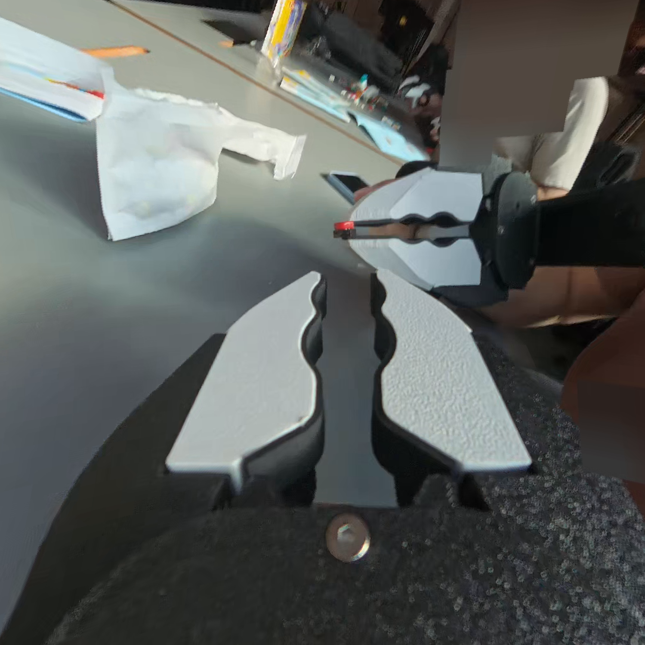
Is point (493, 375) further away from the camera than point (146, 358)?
Nope
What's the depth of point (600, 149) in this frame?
1001 mm
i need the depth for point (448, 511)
54 mm
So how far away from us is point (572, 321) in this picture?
400 mm
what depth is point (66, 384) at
179 mm
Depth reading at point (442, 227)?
201 mm
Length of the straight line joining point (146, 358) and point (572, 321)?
451 mm
